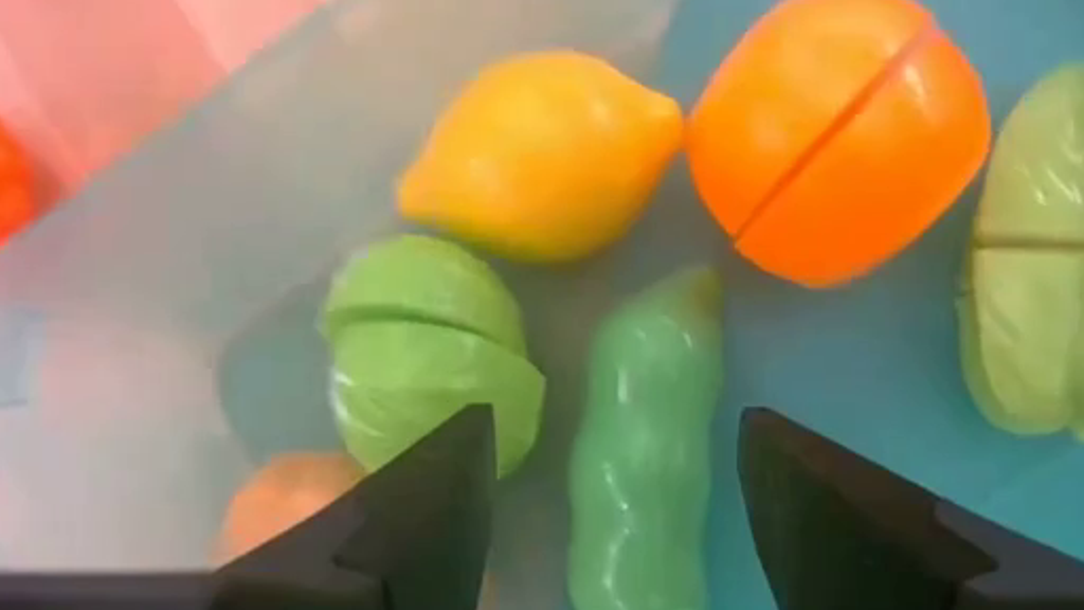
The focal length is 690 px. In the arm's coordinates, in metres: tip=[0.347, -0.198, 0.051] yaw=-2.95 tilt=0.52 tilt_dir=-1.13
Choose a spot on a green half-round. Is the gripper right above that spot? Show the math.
Green half-round: at (432, 354)
Where the gripper would land: (620, 449)
Error right in the image ≈ -0.035 m
Error up in the image ≈ 0.017 m
Image right, in the arm's axes = (cos(yaw), sin(yaw)) = (cos(-2.95), sin(-2.95)) = (-0.982, -0.190)
Image up, in the arm's axes = (-sin(yaw), cos(yaw)) = (0.190, -0.982)
Move = error right * image right + error up * image up = -0.035 * (-0.982, -0.190) + 0.017 * (0.190, -0.982) = (0.038, -0.010) m
Target = tip + move = (0.347, -0.198) + (0.038, -0.010) = (0.385, -0.208) m
Distance to move = sqrt(0.038^2 + (-0.010)^2) = 0.039 m
Lined up (within 0.02 m)? 0.039 >= 0.02, so no
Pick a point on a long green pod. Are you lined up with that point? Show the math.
Long green pod: at (640, 500)
Where the gripper would land: (620, 449)
Error right in the image ≈ 0.004 m
Error up in the image ≈ -0.010 m
Image right, in the arm's axes = (cos(yaw), sin(yaw)) = (cos(-2.95), sin(-2.95)) = (-0.982, -0.190)
Image up, in the arm's axes = (-sin(yaw), cos(yaw)) = (0.190, -0.982)
Move = error right * image right + error up * image up = 0.004 * (-0.982, -0.190) + (-0.010) * (0.190, -0.982) = (-0.006, 0.009) m
Target = tip + move = (0.347, -0.198) + (-0.006, 0.009) = (0.341, -0.189) m
Distance to move = sqrt((-0.006)^2 + 0.009^2) = 0.011 m
Lined up (within 0.02 m)? 0.011 < 0.02, so yes
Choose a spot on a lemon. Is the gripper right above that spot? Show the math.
Lemon: at (536, 153)
Where the gripper would land: (620, 449)
Error right in the image ≈ -0.015 m
Error up in the image ≈ 0.057 m
Image right, in the arm's axes = (cos(yaw), sin(yaw)) = (cos(-2.95), sin(-2.95)) = (-0.982, -0.190)
Image up, in the arm's axes = (-sin(yaw), cos(yaw)) = (0.190, -0.982)
Move = error right * image right + error up * image up = -0.015 * (-0.982, -0.190) + 0.057 * (0.190, -0.982) = (0.026, -0.053) m
Target = tip + move = (0.347, -0.198) + (0.026, -0.053) = (0.373, -0.251) m
Distance to move = sqrt(0.026^2 + (-0.053)^2) = 0.059 m
Lined up (within 0.02 m)? 0.059 >= 0.02, so no
